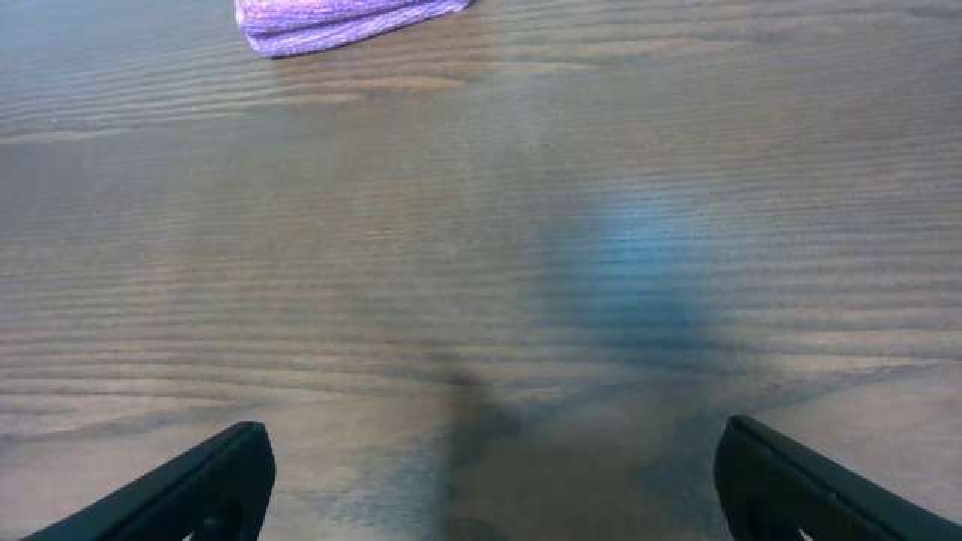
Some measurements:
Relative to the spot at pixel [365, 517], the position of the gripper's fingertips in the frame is higher.
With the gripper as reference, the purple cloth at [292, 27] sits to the left.
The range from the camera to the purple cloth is 30 cm.
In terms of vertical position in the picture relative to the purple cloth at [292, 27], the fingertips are further down.
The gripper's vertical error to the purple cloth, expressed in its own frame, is 8 cm up.
